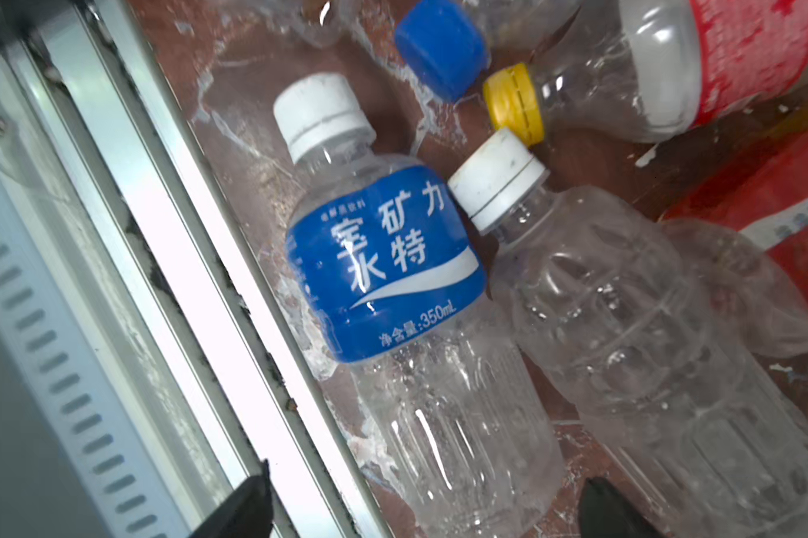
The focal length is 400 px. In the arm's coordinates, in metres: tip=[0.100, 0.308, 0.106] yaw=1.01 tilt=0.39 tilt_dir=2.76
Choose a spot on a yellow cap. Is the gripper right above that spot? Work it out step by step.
Yellow cap: pixel (507, 90)
Going straight down, the gripper lands at: (424, 425)
Error right in the picture ≈ 0.029 m
Error up in the picture ≈ 0.108 m
Picture right, in the arm's axes = (cos(yaw), sin(yaw)) = (cos(1.01), sin(1.01)) = (0.532, 0.847)
Picture up, in the arm's axes = (-sin(yaw), cos(yaw)) = (-0.847, 0.532)
Move = error right · picture right + error up · picture up = 0.029 · (0.532, 0.847) + 0.108 · (-0.847, 0.532) = (-0.076, 0.082) m
Goal = tip + move = (0.100, 0.308) + (-0.076, 0.082) = (0.024, 0.390) m
Distance to move = √((-0.076)² + 0.082²) = 0.112 m
Lined up (within 0.02 m)? 0.112 ≥ 0.02, so no
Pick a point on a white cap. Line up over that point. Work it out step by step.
White cap: pixel (499, 175)
Going straight down, the gripper lands at: (424, 425)
Error right in the picture ≈ 0.025 m
Error up in the picture ≈ 0.076 m
Picture right, in the arm's axes = (cos(yaw), sin(yaw)) = (cos(1.01), sin(1.01)) = (0.532, 0.847)
Picture up, in the arm's axes = (-sin(yaw), cos(yaw)) = (-0.847, 0.532)
Move = error right · picture right + error up · picture up = 0.025 · (0.532, 0.847) + 0.076 · (-0.847, 0.532) = (-0.051, 0.062) m
Goal = tip + move = (0.100, 0.308) + (-0.051, 0.062) = (0.049, 0.370) m
Distance to move = √((-0.051)² + 0.062²) = 0.080 m
Already lined up (within 0.02 m)? 0.080 ≥ 0.02, so no
